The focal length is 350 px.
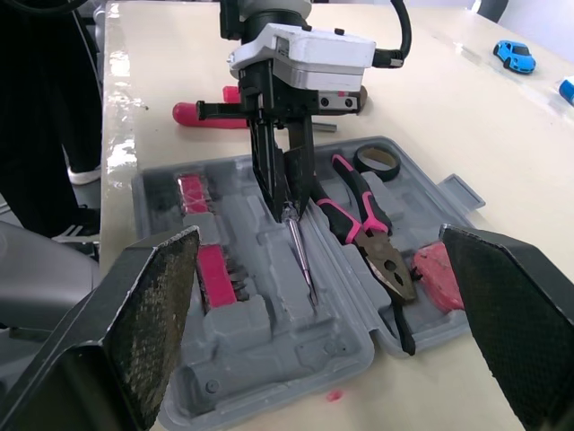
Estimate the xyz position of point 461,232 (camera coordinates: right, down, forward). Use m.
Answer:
(0.047, 0.004, 0.093)

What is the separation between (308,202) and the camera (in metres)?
0.273

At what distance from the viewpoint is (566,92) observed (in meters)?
0.518

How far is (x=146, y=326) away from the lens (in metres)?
0.066

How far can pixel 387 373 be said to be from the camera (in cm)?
20.2

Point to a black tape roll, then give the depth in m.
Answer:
[377,159], 0.338 m

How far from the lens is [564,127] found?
453 mm

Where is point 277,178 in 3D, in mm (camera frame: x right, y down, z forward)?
(-6, -26, 244)

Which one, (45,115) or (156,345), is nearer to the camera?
(156,345)

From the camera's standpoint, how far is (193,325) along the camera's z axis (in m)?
0.202

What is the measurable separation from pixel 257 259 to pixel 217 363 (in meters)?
0.075

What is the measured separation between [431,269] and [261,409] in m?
0.146

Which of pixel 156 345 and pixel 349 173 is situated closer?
pixel 156 345

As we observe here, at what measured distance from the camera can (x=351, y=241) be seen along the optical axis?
0.848ft

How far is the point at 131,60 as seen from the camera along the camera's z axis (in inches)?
18.14

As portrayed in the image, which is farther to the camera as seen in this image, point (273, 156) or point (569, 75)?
point (569, 75)

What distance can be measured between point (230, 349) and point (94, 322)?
0.153 m

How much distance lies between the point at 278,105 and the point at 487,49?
61.4cm
